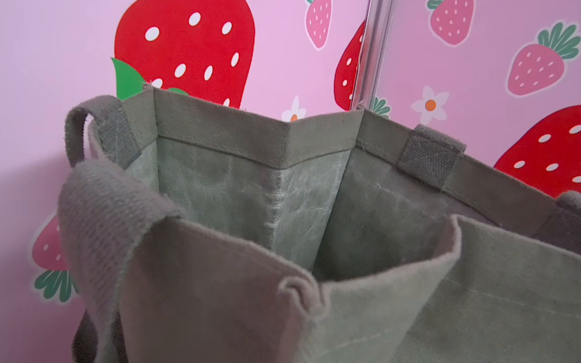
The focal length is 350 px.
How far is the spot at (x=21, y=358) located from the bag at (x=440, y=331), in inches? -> 14.2 in
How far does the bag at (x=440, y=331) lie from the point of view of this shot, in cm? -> 12.0 cm
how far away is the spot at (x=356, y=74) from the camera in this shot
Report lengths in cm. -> 66.4 cm
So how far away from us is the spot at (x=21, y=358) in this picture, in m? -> 0.294 m
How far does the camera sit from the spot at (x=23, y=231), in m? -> 0.269 m
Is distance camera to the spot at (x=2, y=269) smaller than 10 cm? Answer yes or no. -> no
